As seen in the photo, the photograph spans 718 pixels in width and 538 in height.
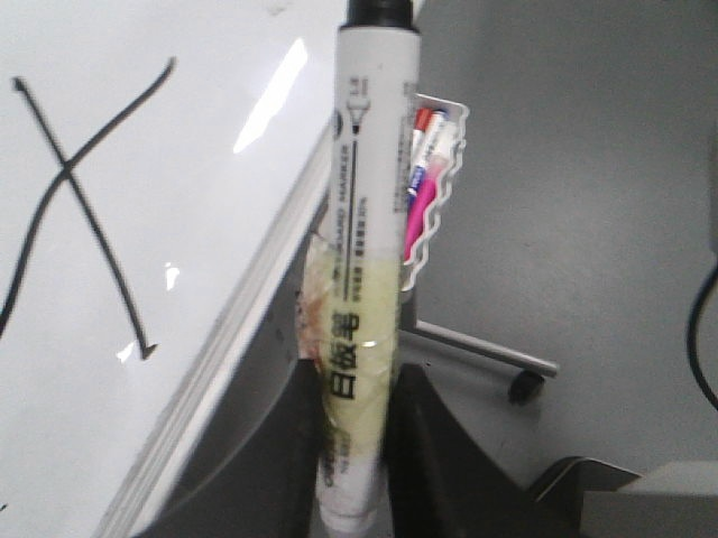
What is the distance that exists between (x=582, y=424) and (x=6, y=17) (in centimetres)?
111.4

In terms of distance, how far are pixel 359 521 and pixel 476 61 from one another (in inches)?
67.52

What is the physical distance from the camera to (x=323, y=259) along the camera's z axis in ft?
0.36

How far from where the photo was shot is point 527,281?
4.130 feet

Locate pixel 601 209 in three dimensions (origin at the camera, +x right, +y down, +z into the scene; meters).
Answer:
(0.591, -0.092, 1.360)

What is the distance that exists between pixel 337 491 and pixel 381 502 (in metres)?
0.02

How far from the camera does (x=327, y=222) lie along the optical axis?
0.354 feet

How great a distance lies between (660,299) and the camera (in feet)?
4.00

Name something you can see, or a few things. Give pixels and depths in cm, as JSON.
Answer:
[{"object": "board", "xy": [169, 258], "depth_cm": 25.5}, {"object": "strokes", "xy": [71, 168], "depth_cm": 23.8}, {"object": "marker", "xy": [369, 224], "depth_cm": 10.3}, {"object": "caster", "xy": [522, 387], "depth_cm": 110.4}]

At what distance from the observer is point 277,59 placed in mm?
317

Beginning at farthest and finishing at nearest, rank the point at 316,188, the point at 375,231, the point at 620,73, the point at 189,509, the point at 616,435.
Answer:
the point at 620,73
the point at 616,435
the point at 316,188
the point at 375,231
the point at 189,509

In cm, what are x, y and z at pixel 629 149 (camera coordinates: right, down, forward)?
(70.7, -25.4, 146.0)

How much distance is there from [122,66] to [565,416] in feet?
3.47

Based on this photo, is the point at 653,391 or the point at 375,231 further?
the point at 653,391

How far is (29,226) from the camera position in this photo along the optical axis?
224 mm

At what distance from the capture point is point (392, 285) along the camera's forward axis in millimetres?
109

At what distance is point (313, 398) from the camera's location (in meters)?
0.10

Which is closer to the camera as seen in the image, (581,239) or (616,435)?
(616,435)
